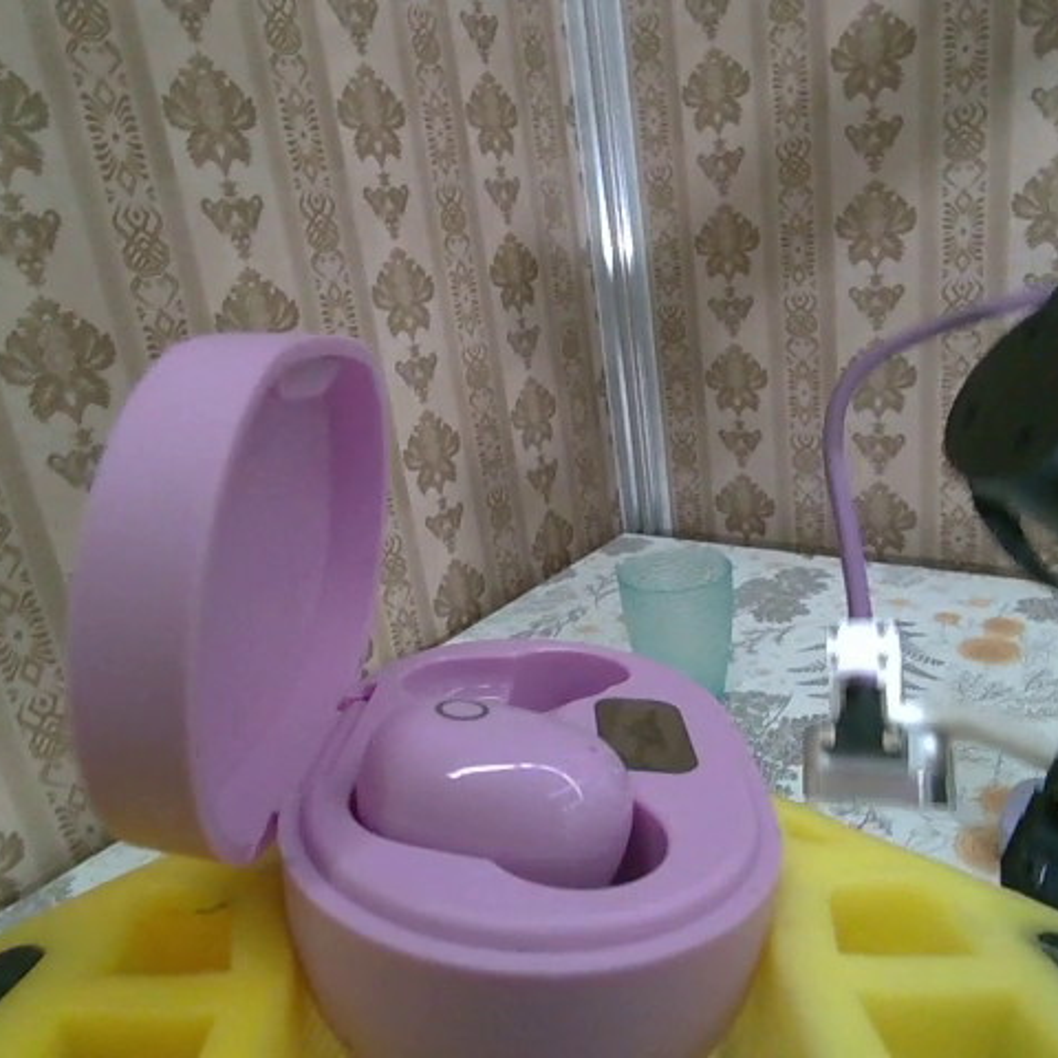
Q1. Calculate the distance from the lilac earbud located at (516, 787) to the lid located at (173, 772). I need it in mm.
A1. Estimated: 23 millimetres.

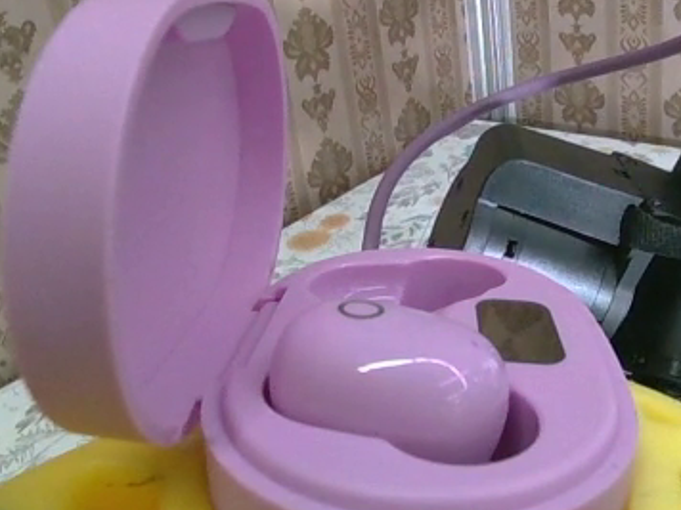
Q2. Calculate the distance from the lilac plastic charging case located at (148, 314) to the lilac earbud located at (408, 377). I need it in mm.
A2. Estimated: 24 millimetres.

